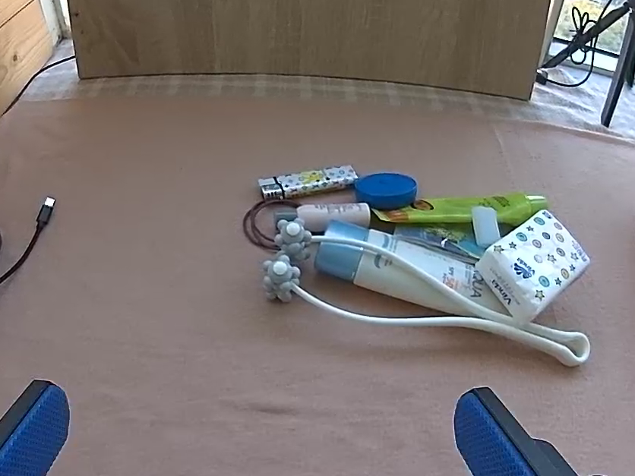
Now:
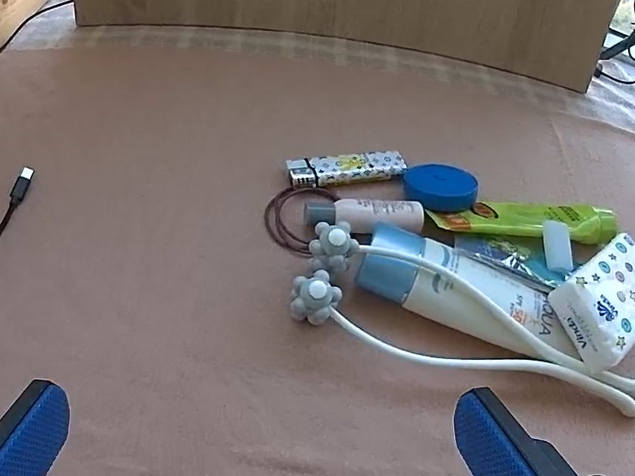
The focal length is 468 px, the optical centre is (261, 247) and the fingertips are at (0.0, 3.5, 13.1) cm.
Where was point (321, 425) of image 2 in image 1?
[292, 377]
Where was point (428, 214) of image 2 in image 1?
[373, 211]
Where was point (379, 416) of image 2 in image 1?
[338, 368]
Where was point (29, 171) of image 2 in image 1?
[51, 200]
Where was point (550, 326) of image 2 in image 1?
[480, 290]
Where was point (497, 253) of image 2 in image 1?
[432, 237]
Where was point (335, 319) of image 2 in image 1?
[297, 293]
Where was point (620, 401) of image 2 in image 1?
[557, 352]
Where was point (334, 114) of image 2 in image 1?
[299, 140]
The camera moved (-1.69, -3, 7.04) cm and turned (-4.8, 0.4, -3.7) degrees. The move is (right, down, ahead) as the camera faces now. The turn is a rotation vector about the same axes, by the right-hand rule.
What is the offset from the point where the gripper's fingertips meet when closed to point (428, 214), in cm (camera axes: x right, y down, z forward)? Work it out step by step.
Same point in image 1: (373, 211)
Lens distortion: too large to triangulate
Depth ~ 28.4 cm
Right of the camera ~ 10.6 cm
Down from the camera ~ -2.1 cm
Offset = (right, down, depth) - fingertips = (10.6, -2.1, 28.4) - (0.0, 3.5, 13.1) = (10.6, -5.6, 15.3) cm
Is that point where the fingertips would close? no
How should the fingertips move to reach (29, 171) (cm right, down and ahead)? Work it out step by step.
Same point in image 1: (51, 200)
Lens distortion: too large to triangulate
Depth ~ 30.1 cm
Right of the camera ~ -16.5 cm
Down from the camera ~ -5.4 cm
Offset = (right, down, depth) - fingertips = (-16.5, -5.4, 30.1) - (0.0, 3.5, 13.1) = (-16.5, -8.9, 17.0) cm
Is that point where the fingertips would close? no
